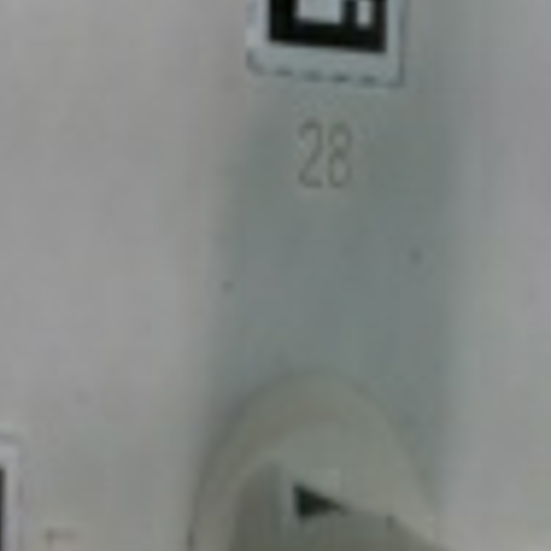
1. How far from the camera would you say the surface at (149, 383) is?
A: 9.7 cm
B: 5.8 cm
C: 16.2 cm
C
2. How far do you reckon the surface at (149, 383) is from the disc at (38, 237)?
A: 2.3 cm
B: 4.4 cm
A
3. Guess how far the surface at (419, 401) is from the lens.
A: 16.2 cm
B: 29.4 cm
A
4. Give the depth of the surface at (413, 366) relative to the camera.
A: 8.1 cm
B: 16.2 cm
B
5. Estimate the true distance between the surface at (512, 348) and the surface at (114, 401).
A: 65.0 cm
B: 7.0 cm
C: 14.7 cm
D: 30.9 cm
B
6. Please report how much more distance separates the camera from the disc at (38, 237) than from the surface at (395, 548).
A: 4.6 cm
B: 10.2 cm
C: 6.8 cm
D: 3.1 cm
C
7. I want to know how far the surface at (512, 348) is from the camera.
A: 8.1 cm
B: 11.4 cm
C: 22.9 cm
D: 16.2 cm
D
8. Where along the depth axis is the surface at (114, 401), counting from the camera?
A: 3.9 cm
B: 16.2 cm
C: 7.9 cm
B
